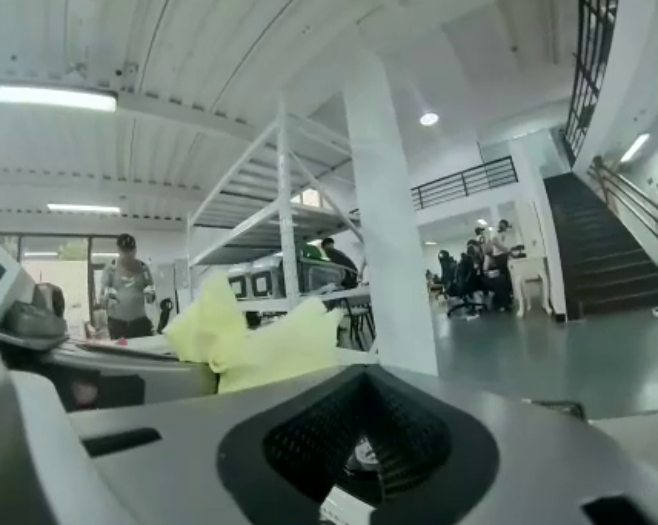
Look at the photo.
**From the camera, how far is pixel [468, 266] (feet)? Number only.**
10.7

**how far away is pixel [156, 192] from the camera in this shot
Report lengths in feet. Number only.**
10.9

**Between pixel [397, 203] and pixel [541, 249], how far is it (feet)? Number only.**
8.7

